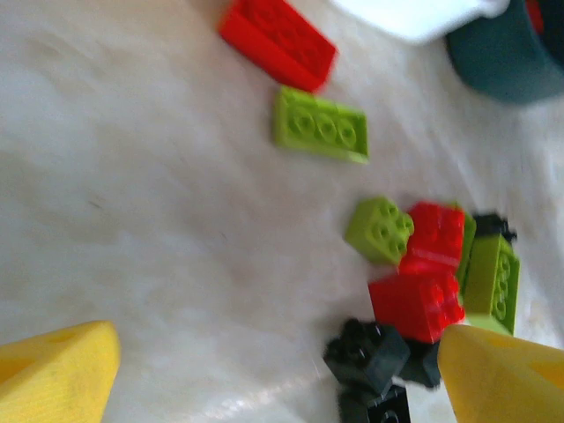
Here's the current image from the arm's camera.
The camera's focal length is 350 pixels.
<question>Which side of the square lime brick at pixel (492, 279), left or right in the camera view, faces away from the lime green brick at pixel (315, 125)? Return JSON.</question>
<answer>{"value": "right"}</answer>
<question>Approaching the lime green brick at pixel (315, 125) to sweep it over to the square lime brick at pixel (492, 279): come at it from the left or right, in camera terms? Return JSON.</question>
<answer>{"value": "left"}</answer>
